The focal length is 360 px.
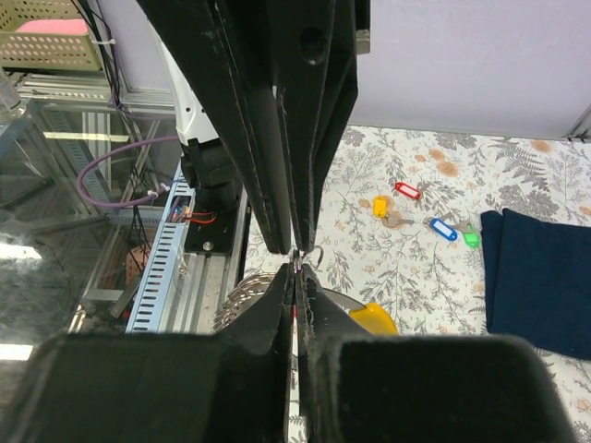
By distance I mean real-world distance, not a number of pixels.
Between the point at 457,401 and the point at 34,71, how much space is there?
1035mm

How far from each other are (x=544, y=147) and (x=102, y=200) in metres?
0.86

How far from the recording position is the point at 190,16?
100 mm

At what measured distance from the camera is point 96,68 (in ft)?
2.58

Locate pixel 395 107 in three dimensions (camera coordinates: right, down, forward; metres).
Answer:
(0.212, -0.259, 0.789)

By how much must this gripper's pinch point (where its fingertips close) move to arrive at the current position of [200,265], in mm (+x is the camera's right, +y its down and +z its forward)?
(-141, 39, 374)

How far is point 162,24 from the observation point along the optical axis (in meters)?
0.10

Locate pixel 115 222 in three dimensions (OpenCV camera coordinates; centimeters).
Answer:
(-28.4, -0.4, 55.9)

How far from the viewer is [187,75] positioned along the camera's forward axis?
0.11 metres

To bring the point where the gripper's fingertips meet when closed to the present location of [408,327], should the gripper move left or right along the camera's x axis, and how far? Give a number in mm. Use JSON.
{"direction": "right", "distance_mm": 149}

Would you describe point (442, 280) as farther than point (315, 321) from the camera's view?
Yes

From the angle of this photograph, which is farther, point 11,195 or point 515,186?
point 515,186

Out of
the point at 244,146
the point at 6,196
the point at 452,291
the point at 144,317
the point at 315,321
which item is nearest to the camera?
the point at 315,321

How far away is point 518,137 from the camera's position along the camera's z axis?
760 mm

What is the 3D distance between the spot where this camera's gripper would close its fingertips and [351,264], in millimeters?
401

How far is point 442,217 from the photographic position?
60.8cm

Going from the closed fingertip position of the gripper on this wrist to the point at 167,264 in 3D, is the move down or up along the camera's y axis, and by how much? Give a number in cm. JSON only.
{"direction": "down", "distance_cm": 3.7}

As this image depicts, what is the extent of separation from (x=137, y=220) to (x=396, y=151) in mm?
484

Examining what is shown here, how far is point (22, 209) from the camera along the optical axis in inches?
22.20

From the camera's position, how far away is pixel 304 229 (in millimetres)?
142

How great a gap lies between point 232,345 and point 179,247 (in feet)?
1.74

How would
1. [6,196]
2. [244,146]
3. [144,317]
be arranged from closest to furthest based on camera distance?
[244,146] → [144,317] → [6,196]

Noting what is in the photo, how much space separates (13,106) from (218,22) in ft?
2.57

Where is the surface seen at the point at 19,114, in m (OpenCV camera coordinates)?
(-0.536, -0.213, 0.686)

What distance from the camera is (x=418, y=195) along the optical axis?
633 mm

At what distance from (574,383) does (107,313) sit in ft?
1.99

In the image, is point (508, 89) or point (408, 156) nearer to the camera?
point (408, 156)
